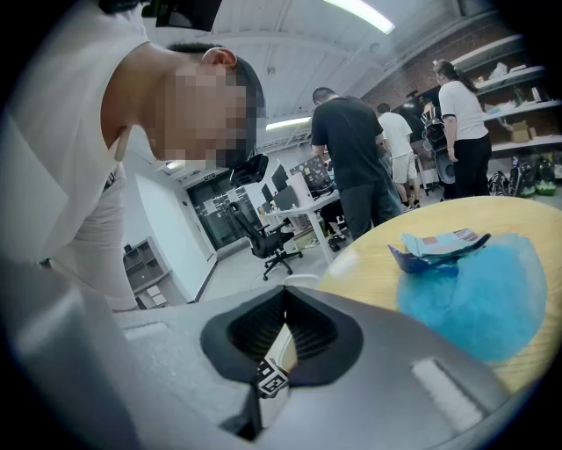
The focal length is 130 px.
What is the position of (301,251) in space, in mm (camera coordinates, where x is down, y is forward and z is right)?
(504, 2160, 282)

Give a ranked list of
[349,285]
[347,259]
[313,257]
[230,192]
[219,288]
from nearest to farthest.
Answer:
[349,285], [347,259], [313,257], [219,288], [230,192]

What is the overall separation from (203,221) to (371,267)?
4.863m

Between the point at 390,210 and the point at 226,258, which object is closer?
the point at 390,210

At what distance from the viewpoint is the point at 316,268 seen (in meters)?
1.528

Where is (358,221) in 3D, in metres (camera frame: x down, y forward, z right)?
(-0.003, 0.853, 0.514)

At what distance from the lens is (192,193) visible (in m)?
3.943

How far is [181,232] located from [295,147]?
4.635 m

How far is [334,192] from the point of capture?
1.348 metres

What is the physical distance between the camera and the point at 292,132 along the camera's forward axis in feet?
11.815

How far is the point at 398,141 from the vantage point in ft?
4.351

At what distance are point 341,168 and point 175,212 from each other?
133.29 inches

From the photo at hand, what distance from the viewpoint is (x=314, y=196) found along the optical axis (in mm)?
1536

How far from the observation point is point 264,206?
2.888 meters

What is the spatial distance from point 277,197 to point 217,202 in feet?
10.581

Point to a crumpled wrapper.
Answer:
(439, 247)

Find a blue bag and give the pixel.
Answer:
(479,294)

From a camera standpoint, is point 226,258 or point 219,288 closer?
point 219,288

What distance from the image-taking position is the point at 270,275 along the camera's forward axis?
6.001ft
